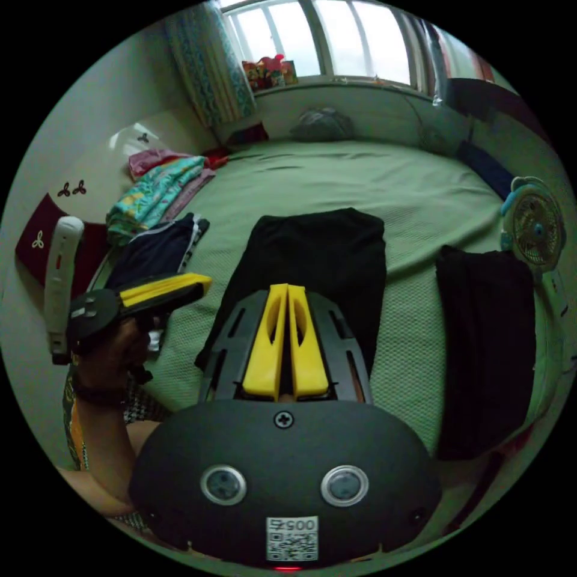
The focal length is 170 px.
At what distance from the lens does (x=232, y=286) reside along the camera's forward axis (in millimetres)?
316

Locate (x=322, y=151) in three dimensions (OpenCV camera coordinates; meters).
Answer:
(0.165, -0.735, 0.690)

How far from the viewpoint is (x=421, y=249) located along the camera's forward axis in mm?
289

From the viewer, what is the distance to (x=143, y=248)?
34.7cm

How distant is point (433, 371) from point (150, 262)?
2.043 ft

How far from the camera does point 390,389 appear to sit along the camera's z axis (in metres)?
0.20

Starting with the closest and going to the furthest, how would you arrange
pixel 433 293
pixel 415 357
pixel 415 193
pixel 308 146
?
1. pixel 415 357
2. pixel 433 293
3. pixel 415 193
4. pixel 308 146

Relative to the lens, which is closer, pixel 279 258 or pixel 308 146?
pixel 279 258

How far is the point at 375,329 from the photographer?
0.24 metres

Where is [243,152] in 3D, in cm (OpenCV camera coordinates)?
(-33.0, -96.3, 90.0)

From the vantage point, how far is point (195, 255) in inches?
15.53

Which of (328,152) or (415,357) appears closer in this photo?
(415,357)

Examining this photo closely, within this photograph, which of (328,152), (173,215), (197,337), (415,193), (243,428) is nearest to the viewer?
(243,428)

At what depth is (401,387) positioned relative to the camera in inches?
7.56

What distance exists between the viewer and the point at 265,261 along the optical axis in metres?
0.33

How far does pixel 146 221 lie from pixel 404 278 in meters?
0.82

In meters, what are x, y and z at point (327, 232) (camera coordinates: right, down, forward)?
(0.076, -0.124, 0.330)

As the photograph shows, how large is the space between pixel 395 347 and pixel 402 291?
10.0 centimetres

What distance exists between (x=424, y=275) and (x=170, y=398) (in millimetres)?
565

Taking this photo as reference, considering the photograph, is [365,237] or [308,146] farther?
[308,146]

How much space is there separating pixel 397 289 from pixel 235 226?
1.366 feet

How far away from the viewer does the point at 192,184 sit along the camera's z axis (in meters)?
0.65

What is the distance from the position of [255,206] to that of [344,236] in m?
0.30
